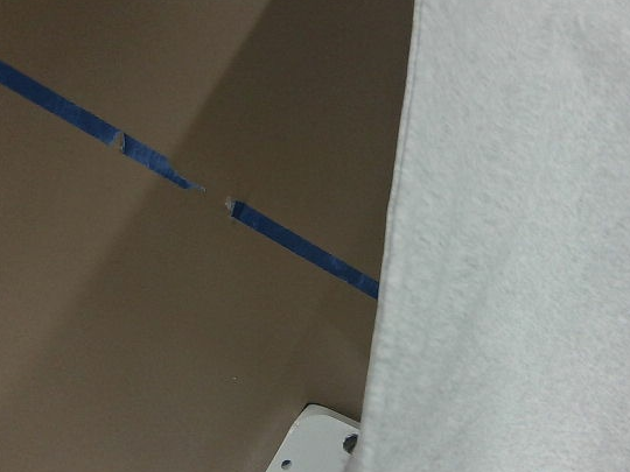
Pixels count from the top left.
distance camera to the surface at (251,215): 31.5 centimetres
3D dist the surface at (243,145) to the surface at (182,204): 4.8 centimetres
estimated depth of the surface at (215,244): 31.3 centimetres
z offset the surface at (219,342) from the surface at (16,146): 4.4 centimetres
